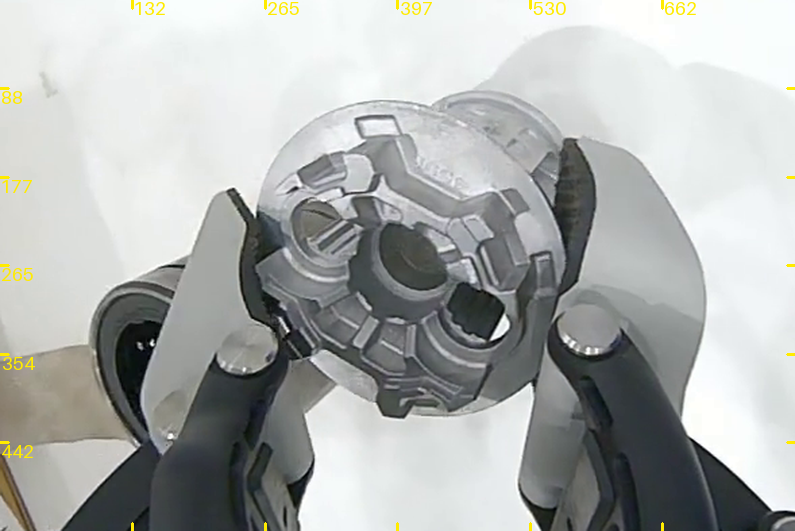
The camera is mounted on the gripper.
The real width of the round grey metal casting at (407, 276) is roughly 2.0 inches.
